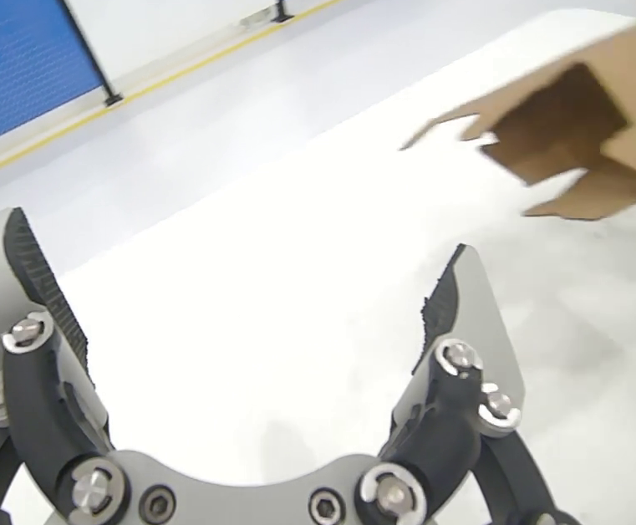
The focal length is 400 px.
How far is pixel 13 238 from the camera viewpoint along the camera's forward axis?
0.086 metres

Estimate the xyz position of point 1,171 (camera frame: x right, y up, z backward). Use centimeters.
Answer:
(-195.2, 55.2, -210.4)

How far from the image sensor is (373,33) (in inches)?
93.36

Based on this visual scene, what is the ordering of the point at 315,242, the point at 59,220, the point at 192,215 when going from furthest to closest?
the point at 59,220
the point at 192,215
the point at 315,242

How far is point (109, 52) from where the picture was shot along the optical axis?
2223 mm

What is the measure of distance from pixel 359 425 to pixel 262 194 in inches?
11.04

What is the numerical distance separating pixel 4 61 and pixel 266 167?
8.029 ft

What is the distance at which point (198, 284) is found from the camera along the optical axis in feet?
1.296

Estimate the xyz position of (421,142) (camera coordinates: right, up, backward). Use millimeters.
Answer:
(121, 142, -491)

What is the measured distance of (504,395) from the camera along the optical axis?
0.094 meters

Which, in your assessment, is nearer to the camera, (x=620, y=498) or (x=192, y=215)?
(x=620, y=498)

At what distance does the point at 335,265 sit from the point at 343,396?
0.409ft

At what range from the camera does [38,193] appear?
6.087 feet

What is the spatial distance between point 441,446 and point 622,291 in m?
0.329

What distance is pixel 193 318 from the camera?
0.368m

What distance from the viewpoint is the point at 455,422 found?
8.1cm

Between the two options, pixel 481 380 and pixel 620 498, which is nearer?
pixel 481 380

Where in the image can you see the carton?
(629, 129)
